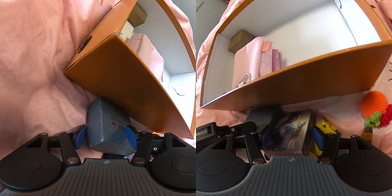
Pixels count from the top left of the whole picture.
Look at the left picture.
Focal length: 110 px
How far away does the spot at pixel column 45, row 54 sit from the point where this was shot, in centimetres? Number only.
11.6
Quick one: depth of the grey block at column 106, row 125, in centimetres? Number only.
12.7
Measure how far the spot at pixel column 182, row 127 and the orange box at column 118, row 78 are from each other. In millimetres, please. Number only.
151
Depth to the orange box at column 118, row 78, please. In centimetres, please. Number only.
10.0
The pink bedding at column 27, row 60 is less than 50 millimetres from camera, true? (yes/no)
no
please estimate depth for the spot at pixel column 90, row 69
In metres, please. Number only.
0.104
